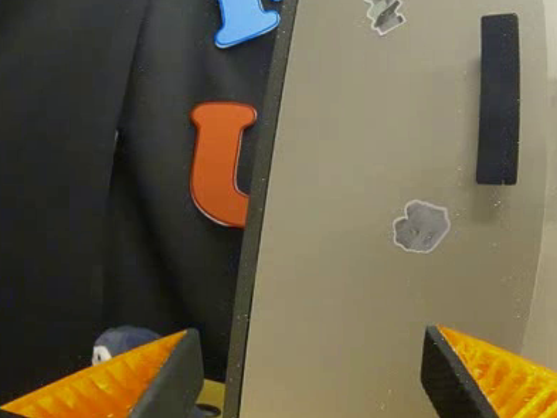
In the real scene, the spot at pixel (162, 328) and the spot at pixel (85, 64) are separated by 673mm, point to point.
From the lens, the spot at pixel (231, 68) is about 972mm away.
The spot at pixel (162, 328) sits 1002mm from the camera.
